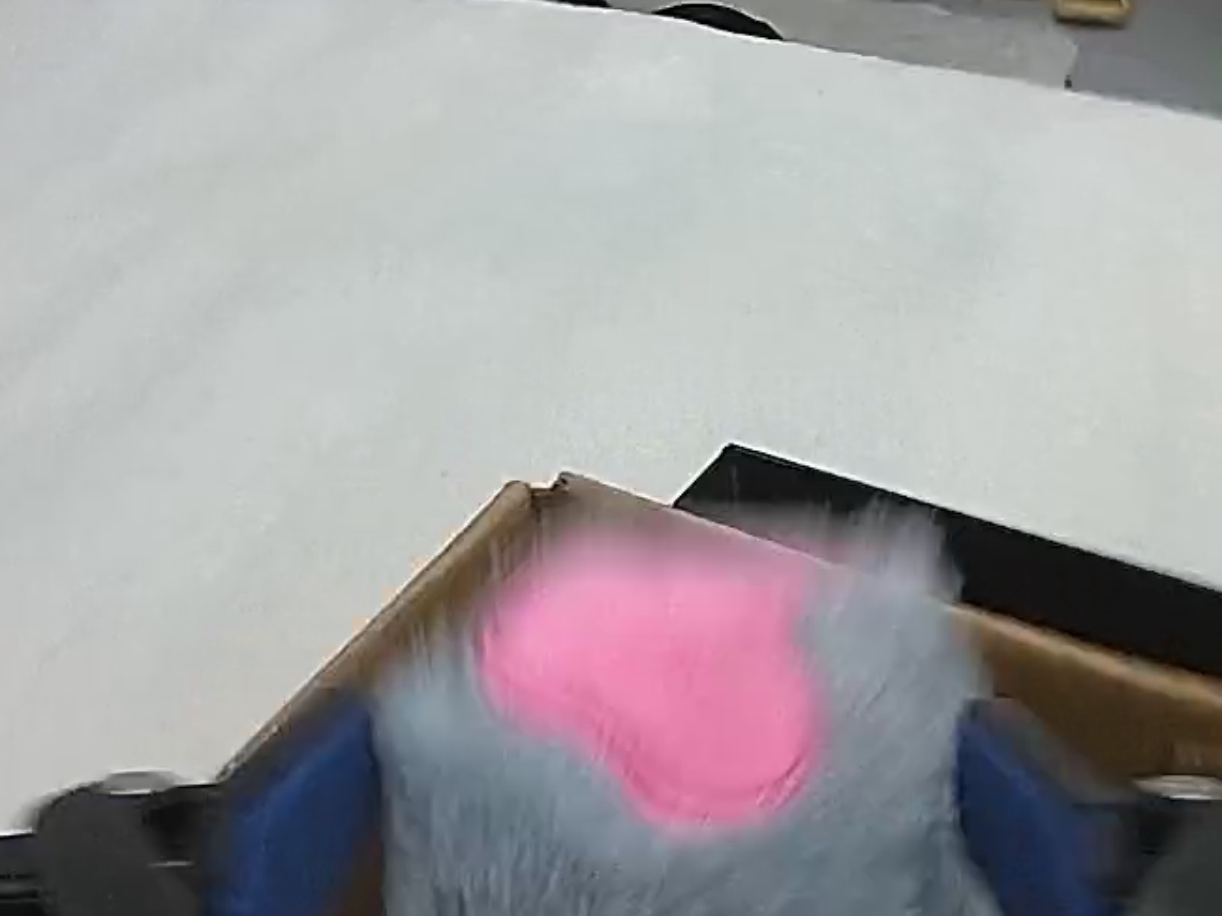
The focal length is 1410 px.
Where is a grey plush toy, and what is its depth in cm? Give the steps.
Location: (669, 791)
Edge pixels: (388, 832), (954, 803)
Apparent size = √((954 − 388)² + (832 − 803)²) = 567 px
Real size ≈ 5.1 cm
Distance = focal length × real size / apparent size = 1410 × 5.1 / 567 = 12.7 cm
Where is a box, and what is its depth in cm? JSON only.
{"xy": [1127, 723], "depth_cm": 19.2}
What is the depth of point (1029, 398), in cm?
40.3
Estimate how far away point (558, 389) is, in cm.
41.8
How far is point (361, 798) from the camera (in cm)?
12.3
